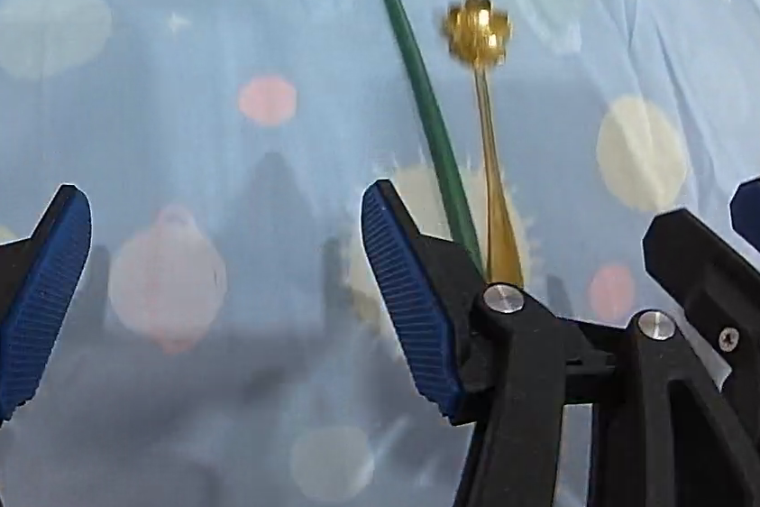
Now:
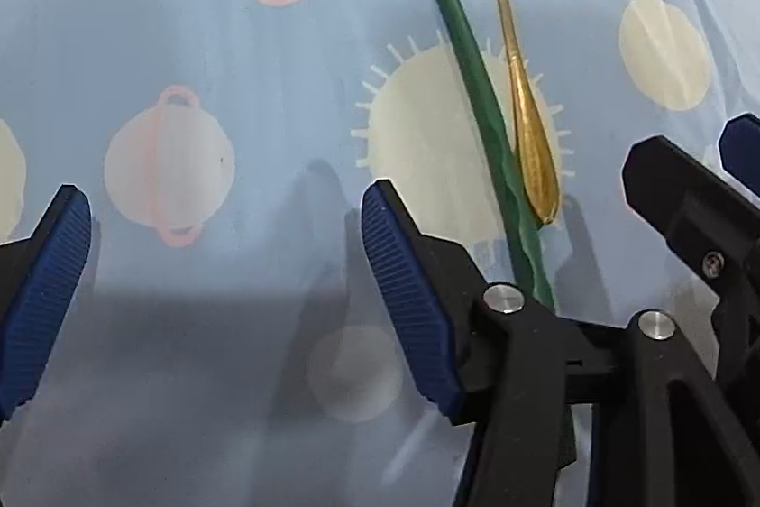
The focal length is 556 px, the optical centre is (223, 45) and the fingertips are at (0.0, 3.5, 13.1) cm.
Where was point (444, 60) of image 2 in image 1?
[425, 177]
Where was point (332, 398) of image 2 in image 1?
[316, 482]
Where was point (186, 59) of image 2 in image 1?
[182, 178]
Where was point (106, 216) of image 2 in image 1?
[110, 322]
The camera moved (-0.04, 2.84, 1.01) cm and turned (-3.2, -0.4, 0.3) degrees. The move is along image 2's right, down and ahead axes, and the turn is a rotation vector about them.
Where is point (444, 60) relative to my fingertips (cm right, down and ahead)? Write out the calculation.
In image 1: (425, 177)
Lens distortion: too large to triangulate
Depth: about 15.8 cm
Right of the camera: about 6.7 cm
Down from the camera: about 0.5 cm
Offset = (right, down, depth) - fingertips = (6.7, 0.5, 15.8) - (0.0, 3.5, 13.1) = (6.7, -3.0, 2.7) cm
If I closed now, would that point be between the fingertips? no
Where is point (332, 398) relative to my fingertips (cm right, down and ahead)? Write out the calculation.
In image 1: (316, 482)
Lens distortion: too large to triangulate
Depth: about 11.1 cm
Right of the camera: about 2.6 cm
Down from the camera: about 8.4 cm
Offset = (right, down, depth) - fingertips = (2.6, 8.4, 11.1) - (0.0, 3.5, 13.1) = (2.6, 4.9, -2.0) cm
If I closed now, would that point be between the fingertips? no
